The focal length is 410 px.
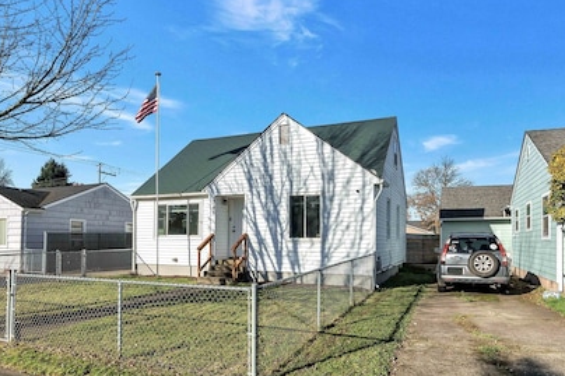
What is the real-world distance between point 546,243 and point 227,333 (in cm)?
1031

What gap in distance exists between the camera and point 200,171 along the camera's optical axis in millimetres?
17209

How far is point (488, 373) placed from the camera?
514cm

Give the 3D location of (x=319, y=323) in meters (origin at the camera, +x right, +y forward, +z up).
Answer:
(0.65, 7.17, -2.41)

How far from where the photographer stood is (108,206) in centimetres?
2252

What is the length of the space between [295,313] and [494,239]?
24.6 feet

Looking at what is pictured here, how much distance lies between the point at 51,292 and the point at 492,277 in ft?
40.2

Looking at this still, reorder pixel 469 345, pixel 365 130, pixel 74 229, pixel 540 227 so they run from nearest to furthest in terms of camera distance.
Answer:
pixel 469 345
pixel 540 227
pixel 365 130
pixel 74 229

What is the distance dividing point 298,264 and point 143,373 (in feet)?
28.7

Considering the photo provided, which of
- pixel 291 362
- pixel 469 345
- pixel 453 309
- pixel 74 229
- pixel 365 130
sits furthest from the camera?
pixel 74 229

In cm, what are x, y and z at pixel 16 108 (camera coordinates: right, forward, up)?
(-399, 618, 118)

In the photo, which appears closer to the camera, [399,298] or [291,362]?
[291,362]

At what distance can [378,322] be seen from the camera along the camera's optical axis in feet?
25.8

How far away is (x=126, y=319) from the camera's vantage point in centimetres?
770

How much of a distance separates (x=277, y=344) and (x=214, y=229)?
9.42 m

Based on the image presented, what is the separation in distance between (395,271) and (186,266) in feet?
27.5

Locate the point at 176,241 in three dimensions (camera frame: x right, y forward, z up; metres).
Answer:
(-4.09, 15.69, -2.07)

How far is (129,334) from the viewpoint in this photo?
6.58 meters

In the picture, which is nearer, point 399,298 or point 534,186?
point 399,298

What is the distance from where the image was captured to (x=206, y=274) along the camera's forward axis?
14.0 metres

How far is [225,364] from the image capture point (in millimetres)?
5123

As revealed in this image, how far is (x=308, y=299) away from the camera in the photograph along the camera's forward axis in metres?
7.76
